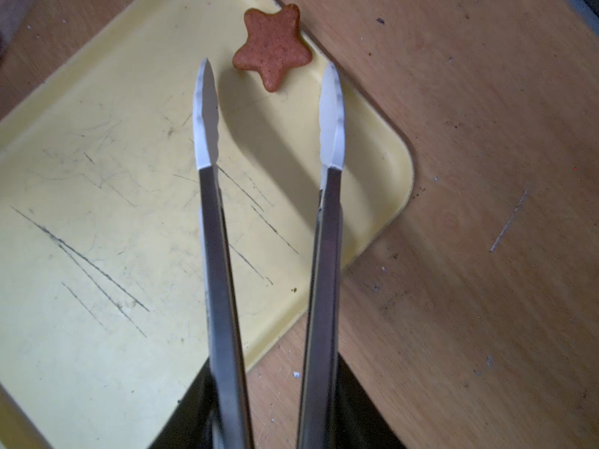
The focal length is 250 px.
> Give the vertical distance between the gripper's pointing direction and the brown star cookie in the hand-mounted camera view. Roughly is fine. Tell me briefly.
Target offset 11 cm up.
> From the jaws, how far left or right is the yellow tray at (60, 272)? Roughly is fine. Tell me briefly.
It comes to 14 cm left.
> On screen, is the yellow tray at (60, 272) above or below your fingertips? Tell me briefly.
In the photo, the yellow tray at (60, 272) is above the fingertips.
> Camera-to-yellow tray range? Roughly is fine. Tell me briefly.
Roughly 17 cm.
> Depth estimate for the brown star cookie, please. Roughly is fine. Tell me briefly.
Roughly 17 cm.
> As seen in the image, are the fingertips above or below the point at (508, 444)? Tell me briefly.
In the image, the fingertips are above the point at (508, 444).
